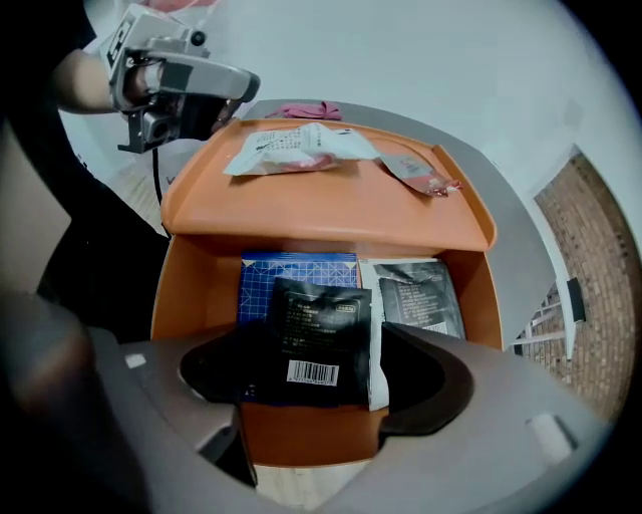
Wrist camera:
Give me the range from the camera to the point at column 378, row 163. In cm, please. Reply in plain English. From the lens, the point at column 378, row 163 is about 11.0cm away.
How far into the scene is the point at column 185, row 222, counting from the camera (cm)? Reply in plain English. In camera coordinates, the point at column 185, row 222 has a depth of 7.0cm.
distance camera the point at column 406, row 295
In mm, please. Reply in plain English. The camera is separated from the point at column 406, row 295 by 119mm.
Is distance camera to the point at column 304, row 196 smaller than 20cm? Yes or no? Yes
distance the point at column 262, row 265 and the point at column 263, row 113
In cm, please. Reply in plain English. Between the point at column 262, row 265 and the point at column 263, row 113, the distance is 46.5cm.
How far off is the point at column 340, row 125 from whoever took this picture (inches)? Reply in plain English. Measured from the camera, the point at column 340, row 125 is 5.2in away.
